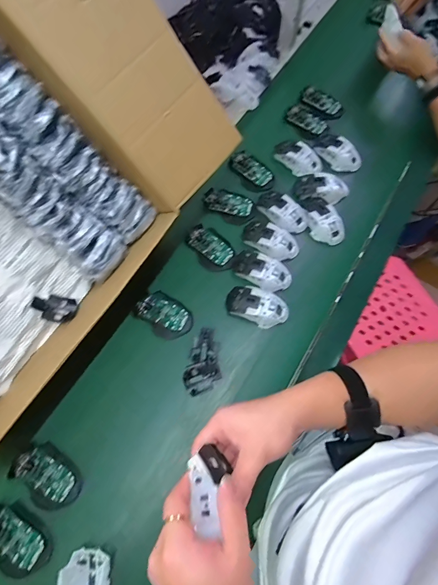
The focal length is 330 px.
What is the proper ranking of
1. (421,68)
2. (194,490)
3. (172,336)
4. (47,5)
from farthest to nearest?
1. (421,68)
2. (172,336)
3. (47,5)
4. (194,490)

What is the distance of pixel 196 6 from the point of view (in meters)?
0.853

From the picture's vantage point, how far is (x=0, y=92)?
421mm

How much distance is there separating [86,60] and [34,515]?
67.2 centimetres

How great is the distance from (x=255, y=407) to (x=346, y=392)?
10.0 cm

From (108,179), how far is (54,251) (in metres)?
0.142

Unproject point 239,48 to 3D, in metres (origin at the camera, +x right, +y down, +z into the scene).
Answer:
(0.055, -0.665, 0.903)

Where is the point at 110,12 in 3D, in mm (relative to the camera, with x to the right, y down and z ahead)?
(-144, -368, 434)

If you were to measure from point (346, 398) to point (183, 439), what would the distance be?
30.1 cm

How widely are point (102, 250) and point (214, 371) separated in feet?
0.916

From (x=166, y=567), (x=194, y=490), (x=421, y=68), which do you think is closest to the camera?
(x=166, y=567)

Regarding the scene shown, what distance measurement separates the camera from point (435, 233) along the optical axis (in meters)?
1.404

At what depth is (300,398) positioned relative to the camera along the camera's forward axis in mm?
369

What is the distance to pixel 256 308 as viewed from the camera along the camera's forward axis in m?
0.607

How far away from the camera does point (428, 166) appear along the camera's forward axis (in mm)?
930

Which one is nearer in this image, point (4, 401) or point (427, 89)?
point (4, 401)

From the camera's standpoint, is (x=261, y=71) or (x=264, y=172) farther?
(x=261, y=71)

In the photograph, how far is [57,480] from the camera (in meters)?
0.528

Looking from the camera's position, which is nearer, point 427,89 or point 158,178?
point 158,178

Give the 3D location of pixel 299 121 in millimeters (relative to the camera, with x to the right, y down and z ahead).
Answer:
(193, -410, 799)

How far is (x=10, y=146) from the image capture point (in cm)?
43.0

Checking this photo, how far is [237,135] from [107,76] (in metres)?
0.221

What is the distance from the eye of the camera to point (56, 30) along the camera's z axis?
420mm
